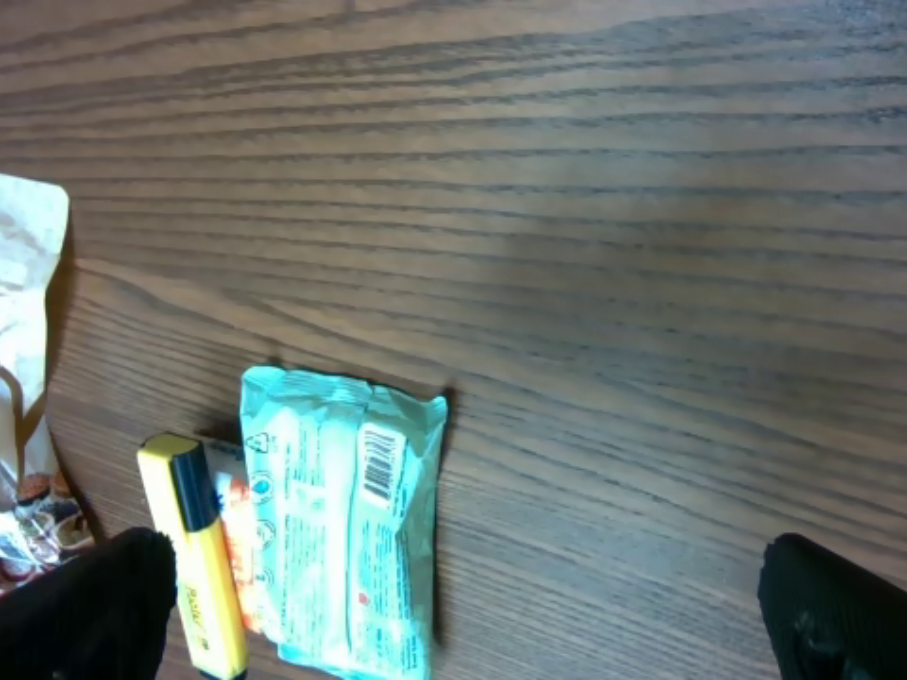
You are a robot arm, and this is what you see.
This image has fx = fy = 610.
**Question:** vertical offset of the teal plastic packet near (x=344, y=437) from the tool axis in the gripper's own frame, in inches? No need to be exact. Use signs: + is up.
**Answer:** -2

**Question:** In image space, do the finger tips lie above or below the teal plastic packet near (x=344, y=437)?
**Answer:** below

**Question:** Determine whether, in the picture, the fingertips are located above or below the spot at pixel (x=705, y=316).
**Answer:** below

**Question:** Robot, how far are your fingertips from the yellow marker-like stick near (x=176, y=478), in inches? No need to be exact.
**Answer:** 7

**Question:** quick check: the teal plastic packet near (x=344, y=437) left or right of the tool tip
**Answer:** left

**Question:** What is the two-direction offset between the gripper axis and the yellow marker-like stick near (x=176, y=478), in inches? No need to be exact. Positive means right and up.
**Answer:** [-4, -3]

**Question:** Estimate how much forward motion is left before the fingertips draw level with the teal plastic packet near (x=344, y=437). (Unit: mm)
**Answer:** 109

